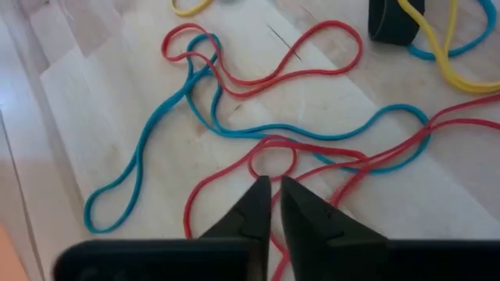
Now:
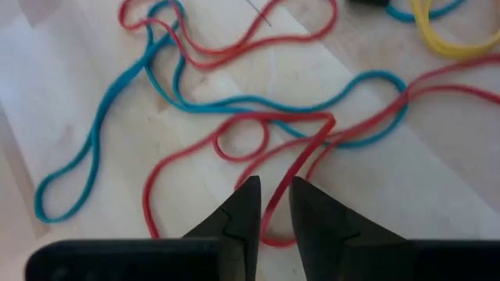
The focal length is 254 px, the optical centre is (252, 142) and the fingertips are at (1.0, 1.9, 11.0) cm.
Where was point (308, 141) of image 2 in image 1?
[337, 167]
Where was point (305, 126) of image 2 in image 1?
[333, 152]
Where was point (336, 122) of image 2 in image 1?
[362, 150]
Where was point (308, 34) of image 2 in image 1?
[335, 69]
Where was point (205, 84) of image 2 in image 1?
[240, 112]
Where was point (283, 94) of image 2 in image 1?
[313, 123]
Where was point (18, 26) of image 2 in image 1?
[72, 56]
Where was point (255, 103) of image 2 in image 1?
[286, 130]
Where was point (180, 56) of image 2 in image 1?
[217, 86]
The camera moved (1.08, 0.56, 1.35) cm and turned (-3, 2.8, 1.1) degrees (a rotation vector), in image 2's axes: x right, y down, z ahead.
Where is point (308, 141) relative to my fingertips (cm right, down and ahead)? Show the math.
Match in image 1: (337, 167)
Lens distortion: small
With the camera's turn undone = (337, 167) rotated by (3, -2.8, -1.1) degrees = (323, 152)
Disparity in x = 323 − 308 = 15 px
Pixels from centre = 323 − 252 = 71 px
Depth = (focal length × move right − pixels from centre × move ahead) ÷ disparity = (254 × 1.08 − 71 × 1.35) ÷ 15 = (274.32 − 95.85) ÷ 15 = 178.47 ÷ 15 = 11.9 cm
Right of the camera = (x − centre x) × depth ÷ focal length = (308 − 252) × 11.9 ÷ 254 = 2.6 cm
Down from the camera = (y − centre y) × depth ÷ focal length = (141 − 142) × 11.9 ÷ 254 = 0.0 cm
Offset = (right, down, depth) − fingertips = (2.6, 0.0, 11.9) − (1.0, 1.9, 11.0) = (1.6, -1.9, 0.9) cm
Between the fingers? no
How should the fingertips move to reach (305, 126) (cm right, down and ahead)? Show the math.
Match in image 1: (333, 152)
Lens distortion: small
With the camera's turn undone = (333, 152) rotated by (3, -2.8, -1.1) degrees = (320, 137)
Disparity in x = 320 − 305 = 15 px
Pixels from centre = 320 − 252 = 68 px
Depth = (focal length × move right − pixels from centre × move ahead) ÷ disparity = (254 × 1.08 − 68 × 1.35) ÷ 15 = (274.32 − 91.8) ÷ 15 = 182.52 ÷ 15 = 12.2 cm
Right of the camera = (x − centre x) × depth ÷ focal length = (305 − 252) × 12.2 ÷ 254 = 2.5 cm
Down from the camera = (y − centre y) × depth ÷ focal length = (126 − 142) × 12.2 ÷ 254 = -0.8 cm
Offset = (right, down, depth) − fingertips = (2.5, -0.8, 12.2) − (1.0, 1.9, 11.0) = (1.5, -2.7, 1.2) cm
Between the fingers? no
